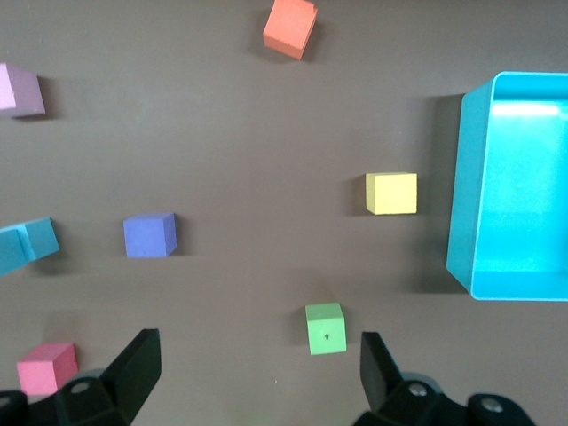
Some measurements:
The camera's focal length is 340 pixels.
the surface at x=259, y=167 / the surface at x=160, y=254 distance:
21.0 centimeters
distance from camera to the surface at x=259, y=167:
57.2 centimeters
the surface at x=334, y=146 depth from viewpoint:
56.7 centimeters
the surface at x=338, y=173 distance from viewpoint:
57.4 centimeters
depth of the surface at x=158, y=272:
60.2 centimeters
